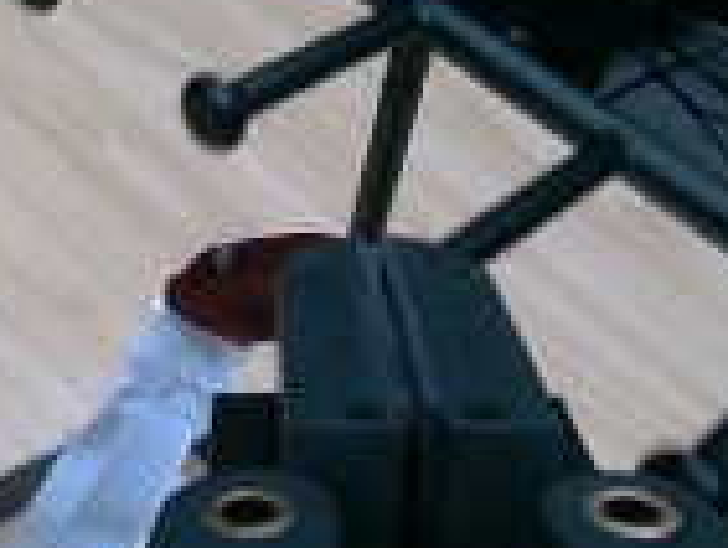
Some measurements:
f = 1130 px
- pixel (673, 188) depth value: 7.1 inches.
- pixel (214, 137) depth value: 6.8 inches.
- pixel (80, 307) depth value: 15.2 inches.
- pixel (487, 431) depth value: 3.2 inches.
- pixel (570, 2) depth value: 66.7 inches.
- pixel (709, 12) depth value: 77.6 inches.
